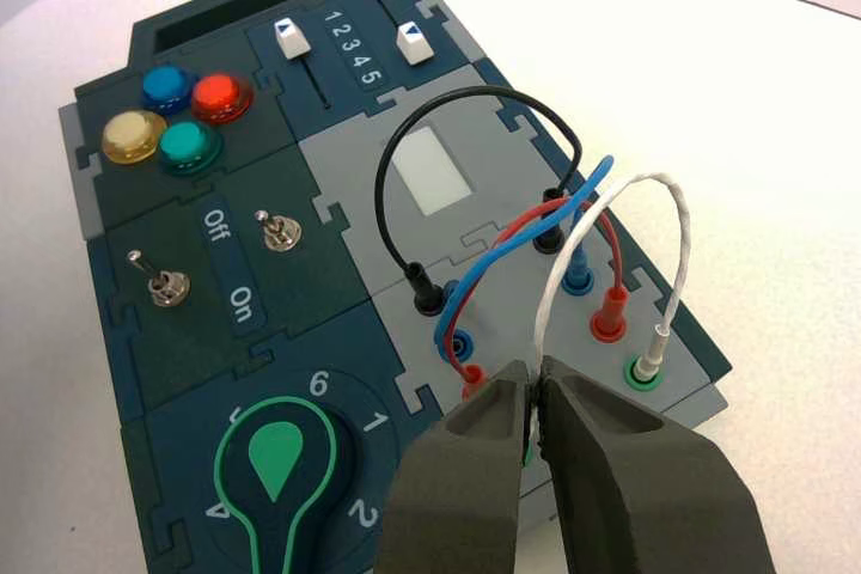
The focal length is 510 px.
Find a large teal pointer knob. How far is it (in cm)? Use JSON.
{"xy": [276, 459], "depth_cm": 16.8}
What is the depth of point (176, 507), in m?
0.182
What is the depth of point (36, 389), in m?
0.300
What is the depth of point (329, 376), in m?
0.200
